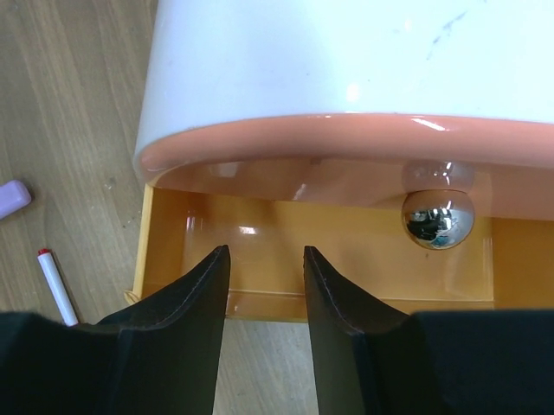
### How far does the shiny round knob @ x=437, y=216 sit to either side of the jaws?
Right 5.6 cm

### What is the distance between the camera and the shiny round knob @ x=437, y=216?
Approximately 10.7 cm

